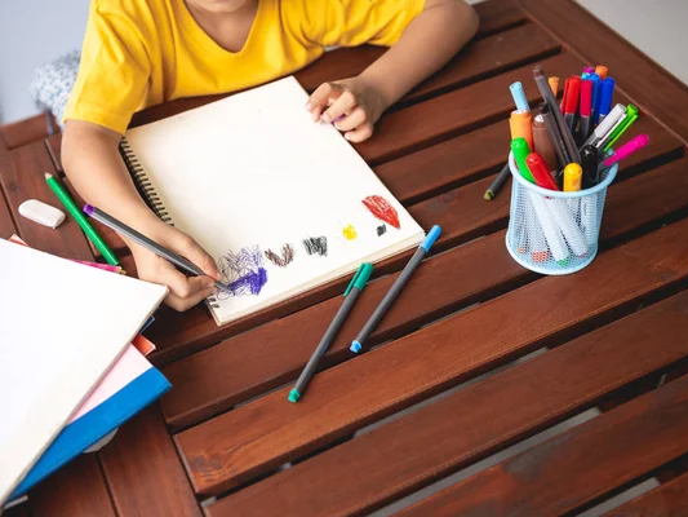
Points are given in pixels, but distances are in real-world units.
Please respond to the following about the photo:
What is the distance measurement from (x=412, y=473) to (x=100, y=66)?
573mm

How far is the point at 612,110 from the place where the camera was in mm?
679

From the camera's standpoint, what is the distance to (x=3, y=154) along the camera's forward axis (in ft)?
3.05

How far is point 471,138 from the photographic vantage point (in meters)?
0.90

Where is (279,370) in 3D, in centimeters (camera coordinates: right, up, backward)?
(-5, -9, -68)

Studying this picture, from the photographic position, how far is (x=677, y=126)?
886 mm

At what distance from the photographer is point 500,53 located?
1020mm

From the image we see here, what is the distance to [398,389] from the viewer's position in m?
0.66

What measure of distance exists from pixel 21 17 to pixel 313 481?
1.43m

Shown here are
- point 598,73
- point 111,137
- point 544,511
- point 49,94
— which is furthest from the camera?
point 49,94

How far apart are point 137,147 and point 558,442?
55 centimetres

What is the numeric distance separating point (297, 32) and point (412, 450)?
2.01ft

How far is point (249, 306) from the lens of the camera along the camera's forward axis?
732 mm

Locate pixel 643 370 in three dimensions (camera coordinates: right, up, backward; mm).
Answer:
(244, -91, -661)

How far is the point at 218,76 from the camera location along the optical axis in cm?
100

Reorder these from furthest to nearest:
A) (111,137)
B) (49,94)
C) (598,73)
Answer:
(49,94) → (111,137) → (598,73)

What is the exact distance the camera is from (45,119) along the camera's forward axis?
107 centimetres

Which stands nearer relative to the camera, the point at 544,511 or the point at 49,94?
the point at 544,511

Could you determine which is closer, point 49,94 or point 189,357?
point 189,357

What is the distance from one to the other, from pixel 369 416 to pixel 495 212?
0.88ft

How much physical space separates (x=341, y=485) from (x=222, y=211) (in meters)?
0.33

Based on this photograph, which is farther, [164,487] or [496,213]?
[496,213]

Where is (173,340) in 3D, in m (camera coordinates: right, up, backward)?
(-0.15, -0.07, -0.72)
